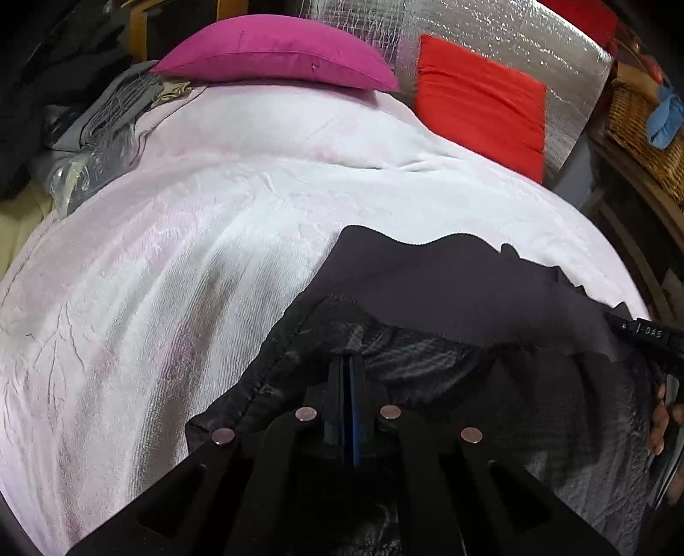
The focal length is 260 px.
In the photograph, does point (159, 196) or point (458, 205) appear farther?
point (458, 205)

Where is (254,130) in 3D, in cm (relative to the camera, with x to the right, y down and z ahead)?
(-12.8, -24.0, 31.6)

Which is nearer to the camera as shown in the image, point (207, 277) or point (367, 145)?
point (207, 277)

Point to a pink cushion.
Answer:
(273, 56)

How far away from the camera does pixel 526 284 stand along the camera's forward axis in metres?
0.181

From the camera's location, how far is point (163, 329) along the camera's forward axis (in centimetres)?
14.4

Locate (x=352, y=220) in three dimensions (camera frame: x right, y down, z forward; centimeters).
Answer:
(1.0, -6.7, 23.6)

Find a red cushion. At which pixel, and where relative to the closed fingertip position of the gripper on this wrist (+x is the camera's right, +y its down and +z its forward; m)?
[478, 102], offset (0.333, -0.499, 0.316)

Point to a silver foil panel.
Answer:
(491, 30)

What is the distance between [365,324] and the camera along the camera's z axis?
138 mm

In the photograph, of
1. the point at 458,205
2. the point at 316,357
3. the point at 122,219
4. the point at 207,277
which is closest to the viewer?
the point at 316,357

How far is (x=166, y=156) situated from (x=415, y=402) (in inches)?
18.59

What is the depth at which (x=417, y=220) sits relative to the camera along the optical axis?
0.255m

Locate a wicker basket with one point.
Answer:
[641, 124]

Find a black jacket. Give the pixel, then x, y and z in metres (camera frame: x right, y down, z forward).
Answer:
(449, 334), at (0.065, 0.025, 0.148)

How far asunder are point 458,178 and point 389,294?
29.5cm

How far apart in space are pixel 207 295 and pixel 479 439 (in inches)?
6.88

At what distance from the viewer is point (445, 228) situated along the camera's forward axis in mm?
256

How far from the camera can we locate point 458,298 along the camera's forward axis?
0.537ft

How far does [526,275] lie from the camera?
0.620 ft

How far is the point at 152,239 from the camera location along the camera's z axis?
187mm

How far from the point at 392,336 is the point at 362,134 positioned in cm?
30.9
